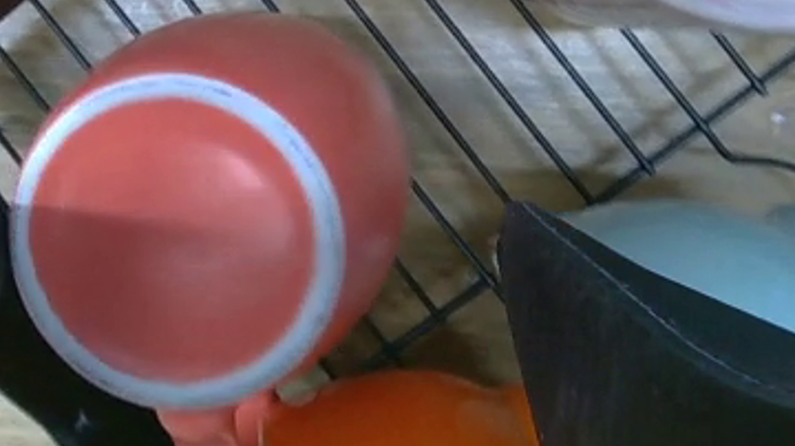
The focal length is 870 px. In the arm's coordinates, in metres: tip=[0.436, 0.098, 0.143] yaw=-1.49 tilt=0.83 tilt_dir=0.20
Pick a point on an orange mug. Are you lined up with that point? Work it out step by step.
Orange mug: pixel (215, 188)
Where the gripper would land if it went straight down: (246, 225)
Offset right in the picture ≈ -0.004 m
Offset up in the picture ≈ 0.006 m
Picture right, in the arm's axes = (cos(yaw), sin(yaw)) = (cos(-1.49), sin(-1.49)) = (0.081, -0.997)
Picture up, in the arm's axes = (-sin(yaw), cos(yaw)) = (0.997, 0.081)
Move = offset right × picture right + offset up × picture up = -0.004 × (0.081, -0.997) + 0.006 × (0.997, 0.081) = (0.006, 0.004) m
Target = tip + move = (0.436, 0.098) + (0.006, 0.004) = (0.442, 0.102) m
Length of the move = √(0.006² + 0.004²) = 0.007 m
Lined up (within 0.02 m)? 0.007 < 0.02, so yes
